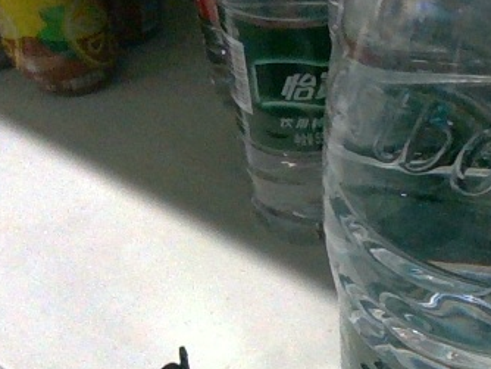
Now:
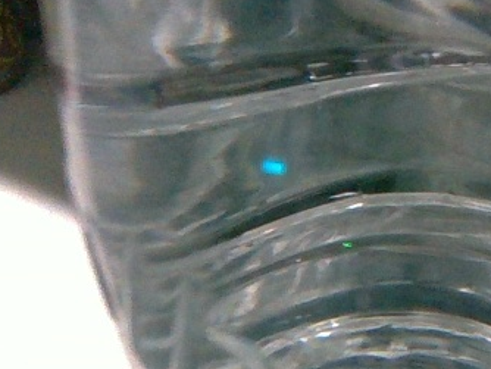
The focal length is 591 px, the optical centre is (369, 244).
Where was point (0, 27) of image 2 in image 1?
[103, 34]
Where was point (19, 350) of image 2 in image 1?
[100, 312]
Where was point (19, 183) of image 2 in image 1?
[105, 170]
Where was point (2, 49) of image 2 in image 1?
[101, 54]
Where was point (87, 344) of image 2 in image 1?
[161, 313]
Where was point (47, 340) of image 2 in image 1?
[125, 306]
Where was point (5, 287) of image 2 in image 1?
[89, 258]
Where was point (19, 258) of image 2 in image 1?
[103, 234]
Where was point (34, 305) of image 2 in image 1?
[115, 275]
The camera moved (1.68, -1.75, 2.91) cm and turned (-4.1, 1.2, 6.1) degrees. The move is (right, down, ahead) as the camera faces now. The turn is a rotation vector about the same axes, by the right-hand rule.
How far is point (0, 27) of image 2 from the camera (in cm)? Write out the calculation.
Same point in image 1: (103, 34)
Lens distortion: small
With the camera's turn undone = (103, 34) rotated by (4.1, -1.2, -6.1) degrees = (57, 14)
Disparity in x = 57 - 0 = 57 px
Pixels from centre = 57 - 369 = -312 px
Depth = (focal length * move right - pixels from centre * move ahead) / disparity = (591 * 1.68 - (-312) * 2.91) / 57 = (992.88 - (-907.92)) / 57 = 1900.8 / 57 = 33.3 cm
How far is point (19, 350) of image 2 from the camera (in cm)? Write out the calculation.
Same point in image 1: (100, 312)
Lens distortion: small
With the camera's turn undone = (100, 312) rotated by (4.1, -1.2, -6.1) degrees = (94, 299)
Disparity in x = 94 - 19 = 75 px
Pixels from centre = 94 - 369 = -275 px
Depth = (focal length * move right - pixels from centre * move ahead) / disparity = (591 * 1.68 - (-275) * 2.91) / 75 = (992.88 - (-800.25)) / 75 = 1793.13 / 75 = 23.9 cm
